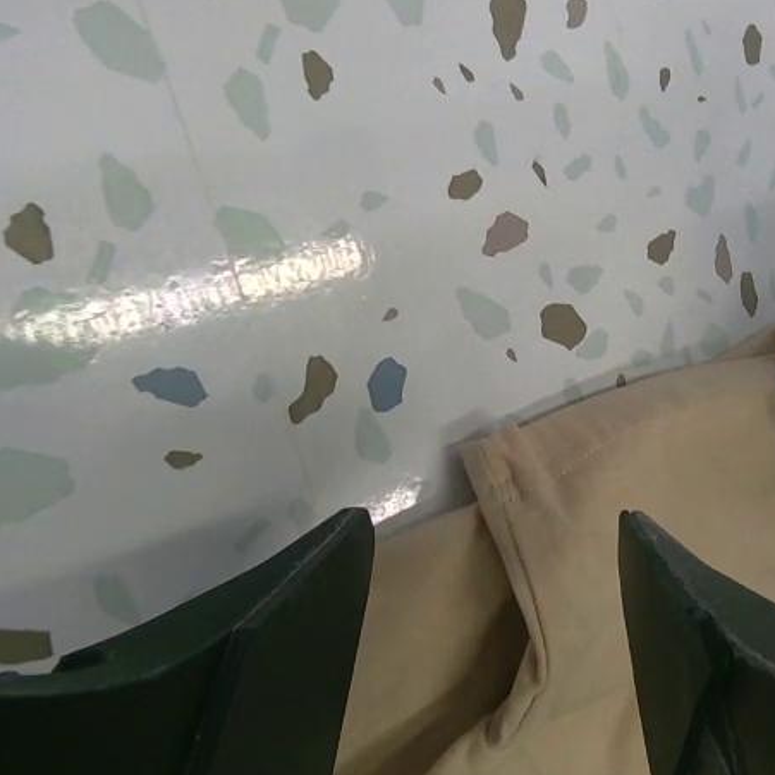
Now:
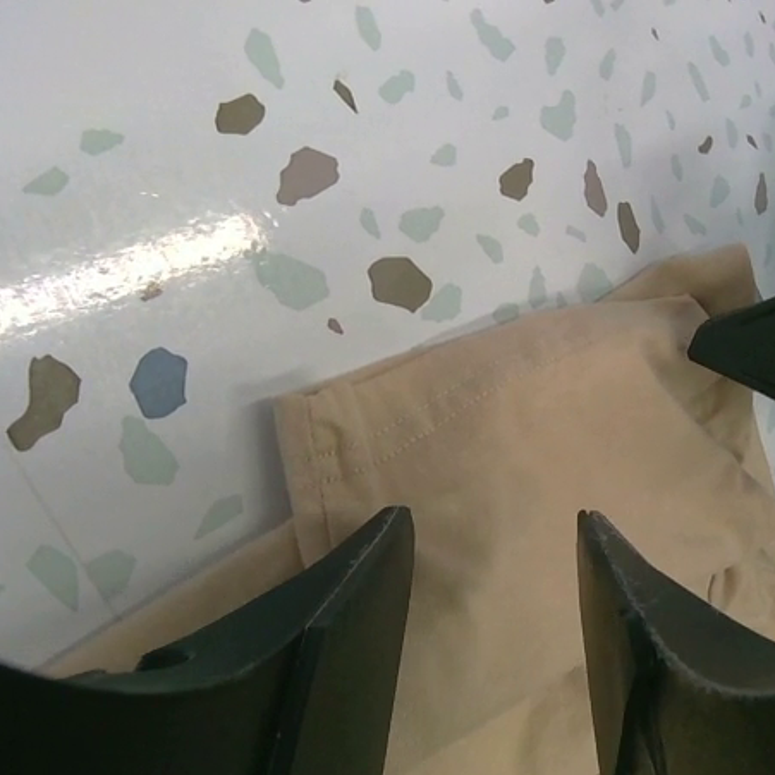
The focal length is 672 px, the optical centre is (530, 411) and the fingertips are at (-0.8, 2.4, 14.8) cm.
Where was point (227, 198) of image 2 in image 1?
[449, 248]
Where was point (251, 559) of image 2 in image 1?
[426, 540]
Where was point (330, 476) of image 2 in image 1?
[511, 497]
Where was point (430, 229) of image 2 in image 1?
[590, 283]
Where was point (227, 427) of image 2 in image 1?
[427, 424]
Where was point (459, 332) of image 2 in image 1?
[603, 369]
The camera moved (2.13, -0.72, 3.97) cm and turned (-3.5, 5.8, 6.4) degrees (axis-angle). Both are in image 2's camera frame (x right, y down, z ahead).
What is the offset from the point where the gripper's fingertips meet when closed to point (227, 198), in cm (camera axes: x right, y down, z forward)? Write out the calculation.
Match in image 1: (449, 248)
Lens distortion: small
Corrected for the turn = (449, 248) rotated by (3.5, -5.8, -6.4) degrees = (356, 215)
Parallax in x = 356 - 227 = 129 px
Pixels from centre = 356 - 530 = -174 px
Depth = (focal length * move right - pixels from centre * move ahead) / parallax = (672 * 2.13 - (-174) * 3.97) / 129 = (1431.36 - (-690.78)) / 129 = 2122.14 / 129 = 16.5 cm
Right of the camera = (x - centre x) * depth / focal length = (227 - 530) * 16.5 / 672 = -7.4 cm
Down from the camera = (y - centre y) * depth / focal length = (198 - 411) * 16.5 / 672 = -5.2 cm
Offset = (right, down, depth) - fingertips = (-7.4, -5.2, 16.5) - (-0.8, 2.4, 14.8) = (-6.6, -7.6, 1.7) cm
Would closing now pinch that exact spot? no
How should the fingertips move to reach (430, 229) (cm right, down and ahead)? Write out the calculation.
Match in image 1: (590, 283)
Lens distortion: small
Corrected for the turn = (590, 283) rotated by (3.5, -5.8, -6.4) degrees = (505, 238)
Parallax in x = 505 - 430 = 75 px
Pixels from centre = 505 - 530 = -25 px
Depth = (focal length * move right - pixels from centre * move ahead) / parallax = (672 * 2.13 - (-25) * 3.97) / 75 = (1431.36 - (-99.25)) / 75 = 1530.61 / 75 = 20.4 cm
Right of the camera = (x - centre x) * depth / focal length = (430 - 530) * 20.4 / 672 = -3.0 cm
Down from the camera = (y - centre y) * depth / focal length = (229 - 411) * 20.4 / 672 = -5.5 cm
Offset = (right, down, depth) - fingertips = (-3.0, -5.5, 20.4) - (-0.8, 2.4, 14.8) = (-2.2, -7.9, 5.6) cm
Would closing now pinch that exact spot? no
